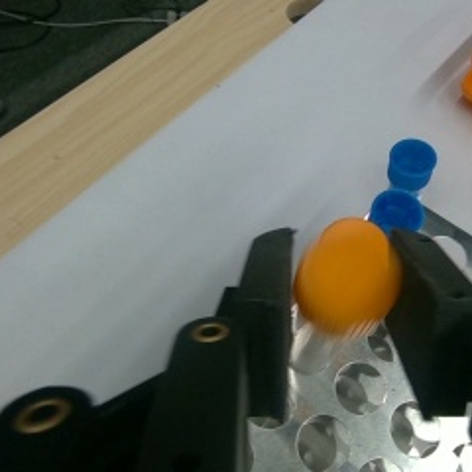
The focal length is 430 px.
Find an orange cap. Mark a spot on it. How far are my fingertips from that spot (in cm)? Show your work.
Where the fingertips would meet: pixel (337, 264), depth ~ 11.4 cm
Orange cap: pixel (349, 276), depth ~ 9.0 cm
Forward = object depth - fingertip depth = 9.0 - 11.4 = -2.4 cm
Right of the fingertips ~ 0.0 cm
Down from the fingertips ~ 0.1 cm
Distance = sqrt(forward**2 + right**2 + down**2) = sqrt((-2.4)**2 + 0.0**2 + 0.1**2) = 2.4 cm
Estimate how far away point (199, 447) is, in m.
0.05
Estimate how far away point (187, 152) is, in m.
0.29
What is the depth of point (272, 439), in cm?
14.6
